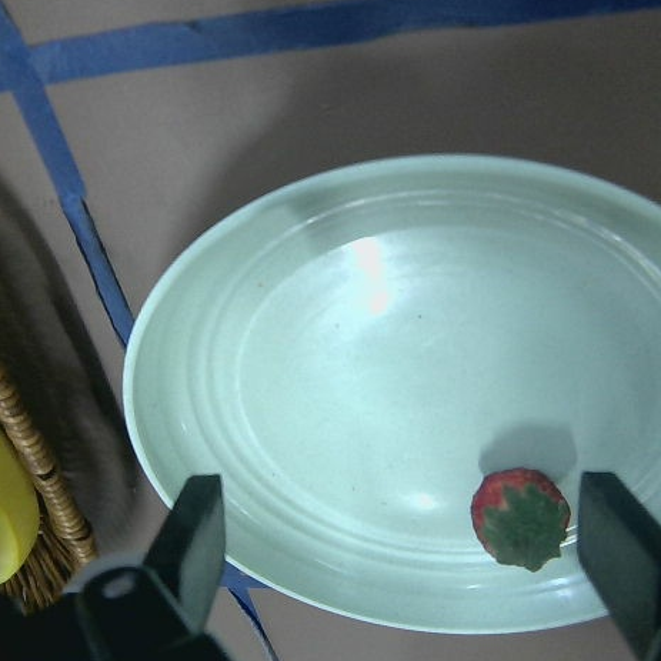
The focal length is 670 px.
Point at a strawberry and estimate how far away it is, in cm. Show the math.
Location: (520, 511)
Edges: (508, 564), (529, 470)
Size in pixels = sqrt((529 - 508)**2 + (564 - 470)**2) = 96 px
True size ~ 3.1 cm
Depth = focal length * true size / size in pixels = 670 * 3.1 / 96 = 21.6 cm
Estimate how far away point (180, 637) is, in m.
0.083
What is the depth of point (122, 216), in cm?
19.6
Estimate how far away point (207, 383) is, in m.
0.215
